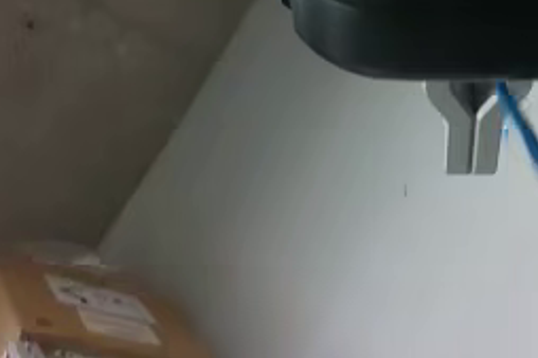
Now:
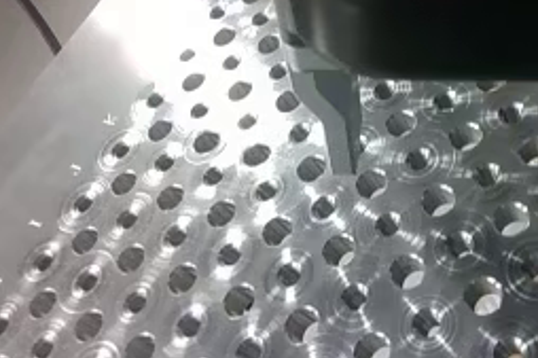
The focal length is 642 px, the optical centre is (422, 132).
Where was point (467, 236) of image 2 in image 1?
out of view
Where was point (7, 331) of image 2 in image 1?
out of view
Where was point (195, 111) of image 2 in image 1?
out of view
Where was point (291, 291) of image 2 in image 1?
out of view
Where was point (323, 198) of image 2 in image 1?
out of view
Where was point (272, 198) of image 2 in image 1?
out of view
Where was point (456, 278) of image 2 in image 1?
out of view
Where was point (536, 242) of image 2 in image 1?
out of view
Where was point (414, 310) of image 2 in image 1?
out of view
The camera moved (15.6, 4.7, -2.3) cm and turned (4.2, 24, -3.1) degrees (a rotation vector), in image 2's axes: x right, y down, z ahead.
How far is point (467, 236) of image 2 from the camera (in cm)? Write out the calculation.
In image 1: out of view, so can't triangulate
Estimated depth ~ 15.8 cm
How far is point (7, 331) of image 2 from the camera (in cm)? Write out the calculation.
In image 1: out of view, so can't triangulate
Estimated depth ~ 18.2 cm
